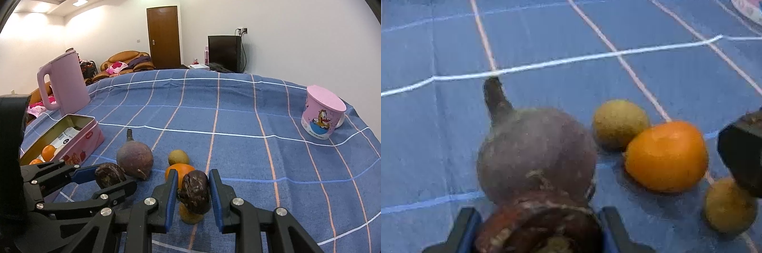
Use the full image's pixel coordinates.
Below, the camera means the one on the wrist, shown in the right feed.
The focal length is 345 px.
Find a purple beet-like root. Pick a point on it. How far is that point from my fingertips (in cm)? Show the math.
Where the fingertips would meet: pixel (537, 219), depth ≈ 13.1 cm
Purple beet-like root: pixel (537, 157), depth ≈ 12.0 cm
Ahead = object depth − fingertip depth = 12.0 − 13.1 = -1.1 cm
Right of the fingertips ≈ 0.0 cm
Down from the fingertips ≈ -2.5 cm
Total distance = √(ahead² + right² + down²) = √((-1.1)² + 0.0² + (-2.5)²) = 2.7 cm
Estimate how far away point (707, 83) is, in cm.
22.1
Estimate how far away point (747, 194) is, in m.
0.127
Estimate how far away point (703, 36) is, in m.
0.270
